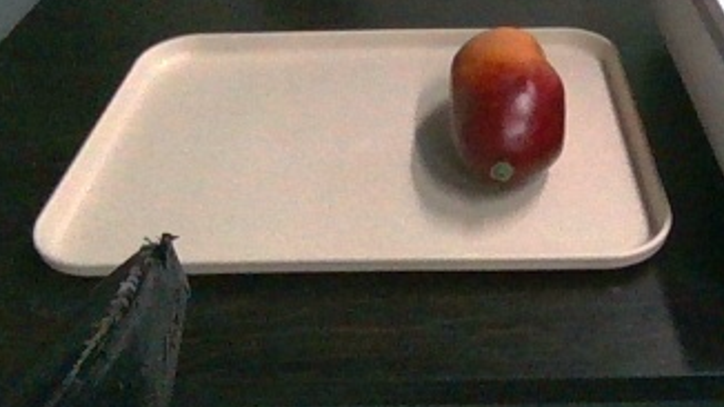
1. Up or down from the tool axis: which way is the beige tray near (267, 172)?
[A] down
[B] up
[A] down
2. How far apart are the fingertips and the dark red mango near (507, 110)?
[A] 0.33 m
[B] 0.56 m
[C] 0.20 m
[A] 0.33 m
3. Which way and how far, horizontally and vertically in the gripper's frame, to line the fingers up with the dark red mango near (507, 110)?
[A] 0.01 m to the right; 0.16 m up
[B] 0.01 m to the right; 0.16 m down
[B] 0.01 m to the right; 0.16 m down
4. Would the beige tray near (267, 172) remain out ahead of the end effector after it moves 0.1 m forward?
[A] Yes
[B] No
[A] Yes
